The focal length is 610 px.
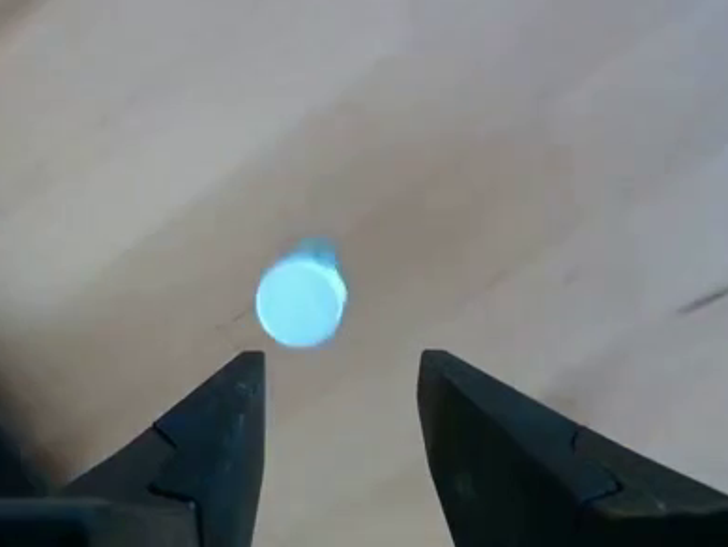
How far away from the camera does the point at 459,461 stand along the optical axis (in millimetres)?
86

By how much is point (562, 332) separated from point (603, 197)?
5.4 centimetres

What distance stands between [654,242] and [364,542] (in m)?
0.172

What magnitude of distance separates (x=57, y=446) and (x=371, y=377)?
145 millimetres

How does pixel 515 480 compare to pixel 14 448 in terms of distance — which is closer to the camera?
pixel 515 480

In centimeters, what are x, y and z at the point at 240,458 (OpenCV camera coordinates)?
(-1.6, 2.4, 7.8)

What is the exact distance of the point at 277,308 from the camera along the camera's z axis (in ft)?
0.600

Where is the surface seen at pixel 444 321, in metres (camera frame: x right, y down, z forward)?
(0.031, 0.019, 0.250)

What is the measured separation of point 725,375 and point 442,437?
0.692 ft

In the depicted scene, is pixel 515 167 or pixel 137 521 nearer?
pixel 137 521

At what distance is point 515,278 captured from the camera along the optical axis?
0.812 feet

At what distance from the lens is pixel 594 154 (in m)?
0.239

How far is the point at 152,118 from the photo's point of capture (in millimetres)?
230

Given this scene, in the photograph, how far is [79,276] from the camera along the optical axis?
24.1 cm

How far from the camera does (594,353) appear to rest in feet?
0.835

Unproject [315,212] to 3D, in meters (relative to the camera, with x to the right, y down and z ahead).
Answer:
(-0.020, -0.024, 0.240)

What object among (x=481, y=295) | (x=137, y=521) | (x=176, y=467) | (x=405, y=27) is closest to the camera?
(x=137, y=521)

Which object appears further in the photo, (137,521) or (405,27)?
(405,27)

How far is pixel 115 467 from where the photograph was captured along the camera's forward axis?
0.199 ft

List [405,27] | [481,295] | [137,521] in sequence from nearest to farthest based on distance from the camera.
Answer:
[137,521], [405,27], [481,295]

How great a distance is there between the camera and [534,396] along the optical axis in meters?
0.257

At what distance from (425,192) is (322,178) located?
0.040m

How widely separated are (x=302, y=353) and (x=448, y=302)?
0.205 feet
